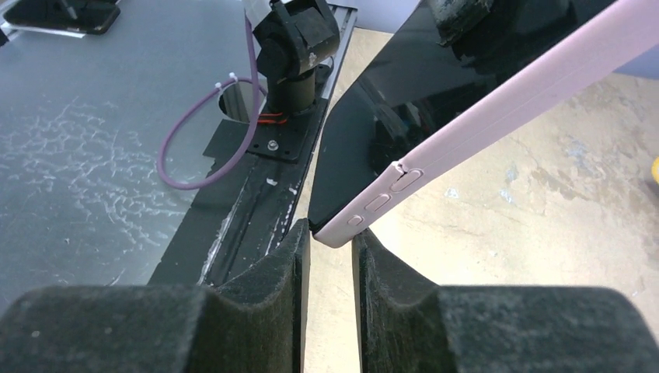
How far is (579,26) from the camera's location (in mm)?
59

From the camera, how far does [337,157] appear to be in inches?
5.30

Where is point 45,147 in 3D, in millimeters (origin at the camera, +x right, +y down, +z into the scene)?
(-357, -55, 409)

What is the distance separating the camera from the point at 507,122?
75mm

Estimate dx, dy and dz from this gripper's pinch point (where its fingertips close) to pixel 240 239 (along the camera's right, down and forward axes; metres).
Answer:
(-0.099, 0.035, 0.207)

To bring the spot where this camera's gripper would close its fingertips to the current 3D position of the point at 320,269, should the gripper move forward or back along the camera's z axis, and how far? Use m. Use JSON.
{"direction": "forward", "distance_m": 0.200}

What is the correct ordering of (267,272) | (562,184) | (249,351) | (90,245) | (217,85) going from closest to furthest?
(249,351), (267,272), (90,245), (562,184), (217,85)

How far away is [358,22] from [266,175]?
405mm

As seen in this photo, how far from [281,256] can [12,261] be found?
14.98 inches

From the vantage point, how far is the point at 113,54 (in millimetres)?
519

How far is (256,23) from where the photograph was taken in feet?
1.190

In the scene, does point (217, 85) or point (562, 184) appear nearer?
point (562, 184)

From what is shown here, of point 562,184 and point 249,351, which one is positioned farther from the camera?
point 562,184

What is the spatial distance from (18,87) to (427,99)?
610 mm

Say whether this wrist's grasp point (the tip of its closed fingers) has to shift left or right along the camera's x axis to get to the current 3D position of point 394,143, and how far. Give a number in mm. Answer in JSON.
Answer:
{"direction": "right", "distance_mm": 19}

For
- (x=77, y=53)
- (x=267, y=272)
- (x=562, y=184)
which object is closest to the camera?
(x=267, y=272)

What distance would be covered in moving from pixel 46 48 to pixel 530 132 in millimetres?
743

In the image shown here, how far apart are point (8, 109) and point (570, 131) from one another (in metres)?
0.780

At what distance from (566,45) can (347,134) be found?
0.269ft

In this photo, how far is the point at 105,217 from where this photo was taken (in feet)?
1.181

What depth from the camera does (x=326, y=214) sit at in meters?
0.125

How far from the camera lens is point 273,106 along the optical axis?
0.447m

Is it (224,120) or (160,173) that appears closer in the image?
(160,173)

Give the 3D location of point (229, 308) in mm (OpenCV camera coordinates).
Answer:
(-13, 15, 43)

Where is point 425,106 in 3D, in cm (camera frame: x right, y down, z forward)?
(2.4, -2.3, 9.2)

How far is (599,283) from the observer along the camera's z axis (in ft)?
1.173

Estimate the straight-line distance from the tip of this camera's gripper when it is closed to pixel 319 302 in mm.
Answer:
203
